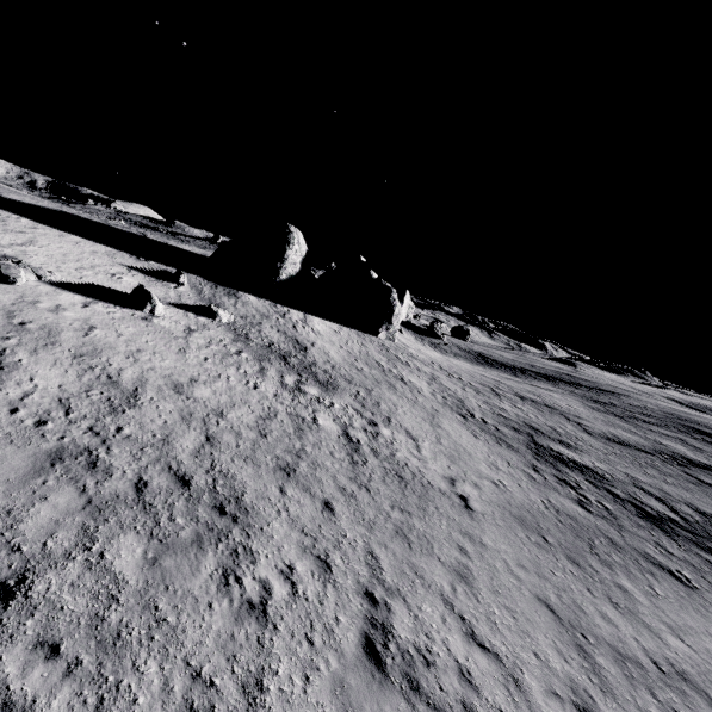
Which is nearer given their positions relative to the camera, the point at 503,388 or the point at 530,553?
the point at 530,553

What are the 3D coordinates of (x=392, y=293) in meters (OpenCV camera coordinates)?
(3.96, -6.63, 40.86)

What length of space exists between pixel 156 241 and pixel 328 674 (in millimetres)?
39364

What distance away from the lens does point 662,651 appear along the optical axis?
10.1m

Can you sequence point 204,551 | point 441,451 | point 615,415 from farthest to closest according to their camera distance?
1. point 615,415
2. point 441,451
3. point 204,551

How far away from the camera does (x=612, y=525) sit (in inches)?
659

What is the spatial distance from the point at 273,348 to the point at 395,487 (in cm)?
1313

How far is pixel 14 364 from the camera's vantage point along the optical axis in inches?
454

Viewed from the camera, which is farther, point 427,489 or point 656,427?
point 656,427

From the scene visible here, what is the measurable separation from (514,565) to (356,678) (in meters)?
6.95

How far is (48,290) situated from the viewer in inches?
667

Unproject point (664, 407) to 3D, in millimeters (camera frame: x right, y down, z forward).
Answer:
(50154, 8356, 61771)

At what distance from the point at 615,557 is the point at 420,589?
9504mm

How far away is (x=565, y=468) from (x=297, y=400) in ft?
52.8

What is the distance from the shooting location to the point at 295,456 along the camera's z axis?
43.8 ft

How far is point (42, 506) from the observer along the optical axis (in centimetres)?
770

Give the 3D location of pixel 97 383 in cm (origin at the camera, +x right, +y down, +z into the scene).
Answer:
(-848, 90, 1255)

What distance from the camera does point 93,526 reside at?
7.73 metres

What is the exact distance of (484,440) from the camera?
22.4m

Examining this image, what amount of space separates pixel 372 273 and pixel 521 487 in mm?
27792

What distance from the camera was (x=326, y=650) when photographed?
7112mm

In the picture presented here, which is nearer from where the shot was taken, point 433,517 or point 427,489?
point 433,517

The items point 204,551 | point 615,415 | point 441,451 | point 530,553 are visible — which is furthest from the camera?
point 615,415
